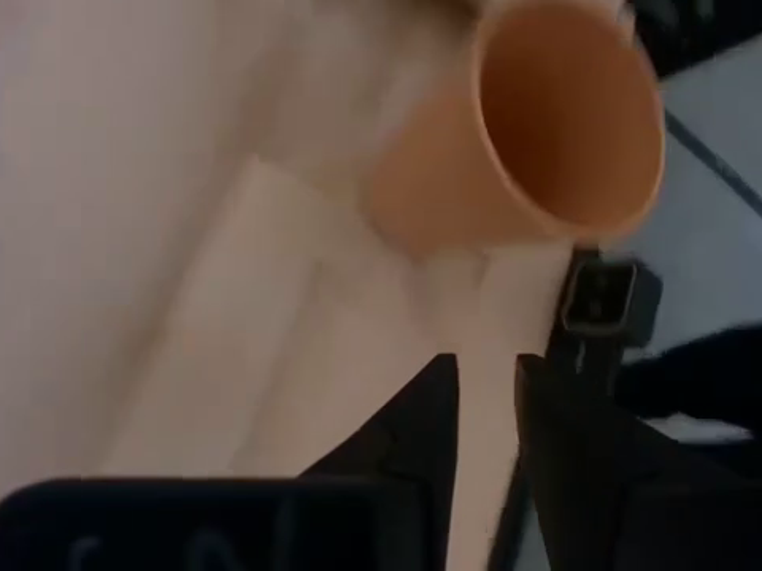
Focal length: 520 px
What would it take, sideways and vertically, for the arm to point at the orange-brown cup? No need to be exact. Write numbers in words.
Three centimetres right; three centimetres up
